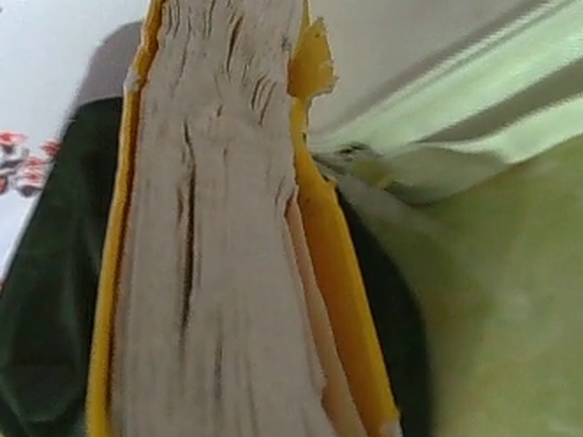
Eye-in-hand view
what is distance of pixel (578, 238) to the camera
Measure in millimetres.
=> ~342mm.
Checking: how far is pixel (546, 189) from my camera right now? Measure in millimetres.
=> ~362mm.
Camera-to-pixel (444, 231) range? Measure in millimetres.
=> ~398mm.
